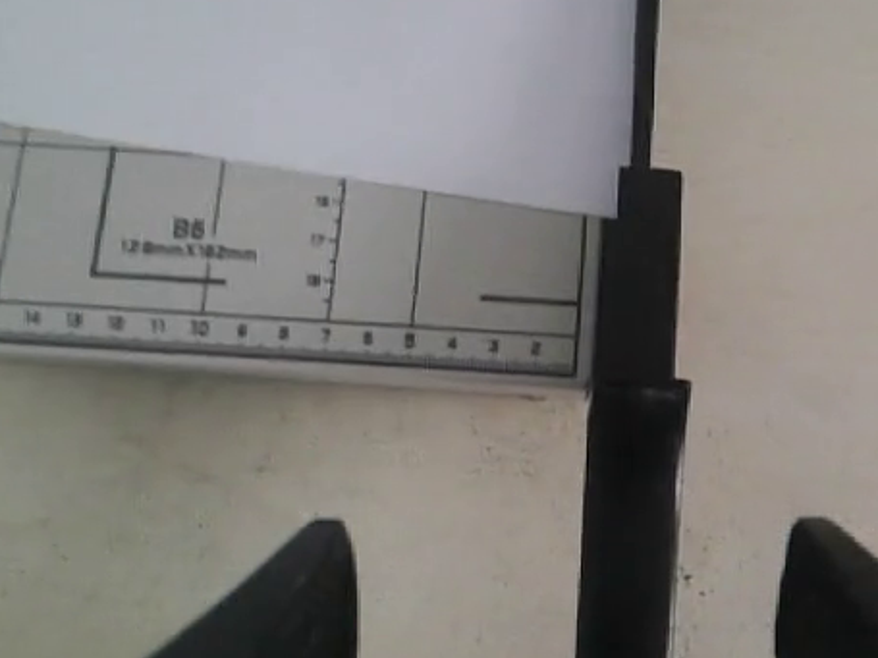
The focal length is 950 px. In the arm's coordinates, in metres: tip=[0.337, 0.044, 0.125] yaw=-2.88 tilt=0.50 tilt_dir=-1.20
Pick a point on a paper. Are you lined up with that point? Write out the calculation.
Paper: at (419, 49)
Where the gripper would land: (570, 581)
Gap right in the image ~ -0.044 m
Gap up in the image ~ 0.119 m
Image right, in the arm's axes = (cos(yaw), sin(yaw)) = (cos(-2.88), sin(-2.88)) = (-0.966, -0.259)
Image up, in the arm's axes = (-sin(yaw), cos(yaw)) = (0.259, -0.966)
Move = gap right * image right + gap up * image up = -0.044 * (-0.966, -0.259) + 0.119 * (0.259, -0.966) = (0.073, -0.104) m
Goal = tip + move = (0.337, 0.044) + (0.073, -0.104) = (0.410, -0.060) m
Distance to move = sqrt(0.073**2 + (-0.104)**2) = 0.127 m
Lined up (within 0.02 m)? 0.127 >= 0.02, so no
